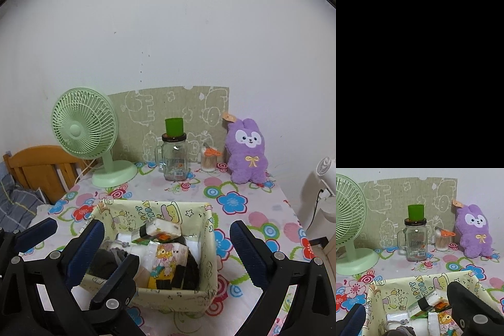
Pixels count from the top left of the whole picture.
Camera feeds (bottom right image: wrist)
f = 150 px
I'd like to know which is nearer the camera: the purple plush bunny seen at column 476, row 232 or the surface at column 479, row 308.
surface at column 479, row 308
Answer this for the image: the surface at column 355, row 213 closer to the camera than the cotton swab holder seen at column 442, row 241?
yep
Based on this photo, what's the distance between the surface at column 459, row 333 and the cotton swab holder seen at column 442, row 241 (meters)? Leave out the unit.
0.392
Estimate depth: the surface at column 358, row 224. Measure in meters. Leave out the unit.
0.368
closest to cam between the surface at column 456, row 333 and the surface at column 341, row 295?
surface at column 456, row 333
